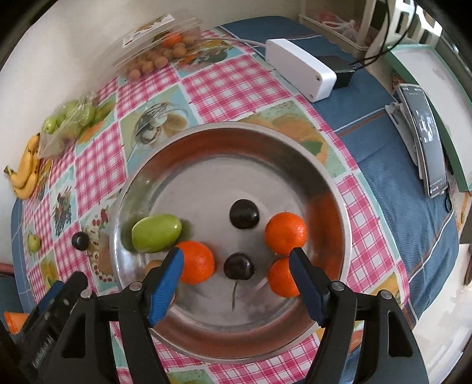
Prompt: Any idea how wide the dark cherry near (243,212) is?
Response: 0.026 m

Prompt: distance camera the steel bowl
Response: 0.190 m

